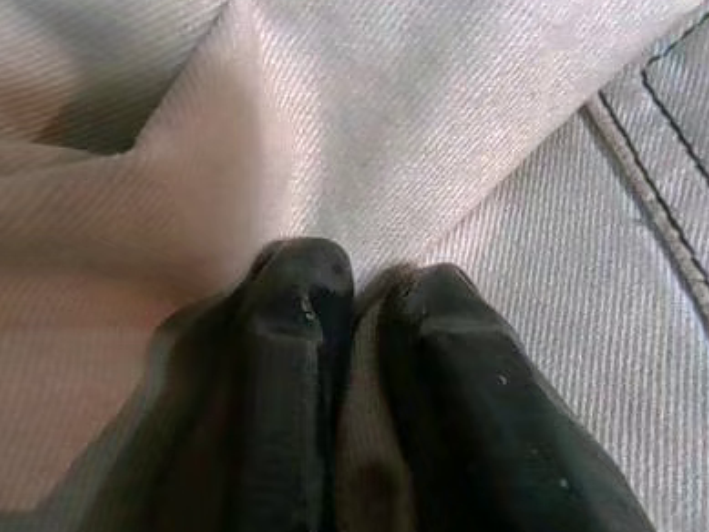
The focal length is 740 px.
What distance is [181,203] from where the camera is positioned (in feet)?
0.276

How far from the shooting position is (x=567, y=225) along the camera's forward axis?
0.344 feet

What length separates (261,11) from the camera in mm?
87

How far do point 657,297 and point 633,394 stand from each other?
13 millimetres

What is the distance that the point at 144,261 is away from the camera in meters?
0.083

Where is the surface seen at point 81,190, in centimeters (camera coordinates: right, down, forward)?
(-2.9, -0.8, 7.7)

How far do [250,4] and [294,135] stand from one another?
0.055 ft

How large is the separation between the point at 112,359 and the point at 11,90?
3.6 centimetres

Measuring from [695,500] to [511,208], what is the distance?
0.043m

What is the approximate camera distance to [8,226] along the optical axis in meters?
0.074

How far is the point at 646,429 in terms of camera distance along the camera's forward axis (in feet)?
0.295

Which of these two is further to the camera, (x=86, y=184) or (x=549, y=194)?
(x=549, y=194)

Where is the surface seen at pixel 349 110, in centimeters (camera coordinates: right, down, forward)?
(-0.1, -2.0, 9.5)

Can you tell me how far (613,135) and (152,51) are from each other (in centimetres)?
6.4

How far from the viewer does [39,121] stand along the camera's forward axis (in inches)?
3.55

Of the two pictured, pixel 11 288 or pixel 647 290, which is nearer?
pixel 11 288

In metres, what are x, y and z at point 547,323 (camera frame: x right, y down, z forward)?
(0.025, 0.008, 0.100)

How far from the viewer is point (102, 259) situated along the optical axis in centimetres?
8.1

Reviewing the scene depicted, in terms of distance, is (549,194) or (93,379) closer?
(93,379)

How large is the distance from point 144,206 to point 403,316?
0.104 ft

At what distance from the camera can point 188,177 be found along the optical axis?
3.31 inches
